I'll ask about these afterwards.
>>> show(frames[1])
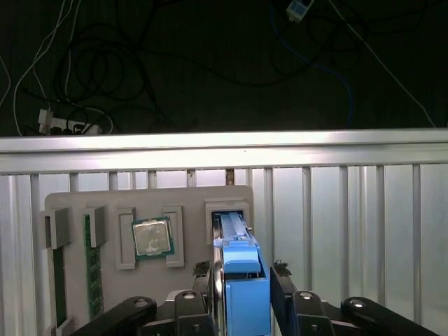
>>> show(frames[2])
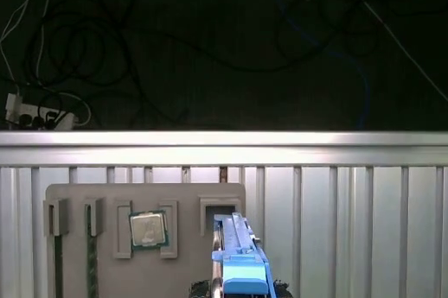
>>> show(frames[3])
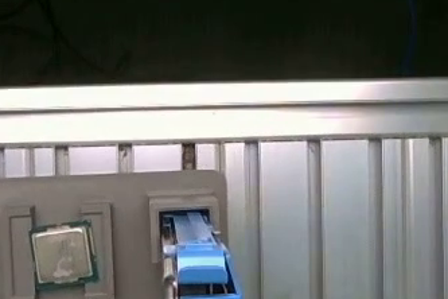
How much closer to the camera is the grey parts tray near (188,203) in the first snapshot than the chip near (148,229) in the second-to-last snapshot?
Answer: 67 mm
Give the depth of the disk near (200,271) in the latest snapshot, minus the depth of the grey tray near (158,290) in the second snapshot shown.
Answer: -176 mm
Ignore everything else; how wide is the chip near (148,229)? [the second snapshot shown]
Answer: 36 mm
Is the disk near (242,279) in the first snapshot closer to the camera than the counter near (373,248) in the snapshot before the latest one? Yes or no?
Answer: yes
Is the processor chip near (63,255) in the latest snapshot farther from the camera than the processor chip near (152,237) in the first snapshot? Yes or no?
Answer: yes
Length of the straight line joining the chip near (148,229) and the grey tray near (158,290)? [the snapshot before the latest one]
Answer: 69 mm
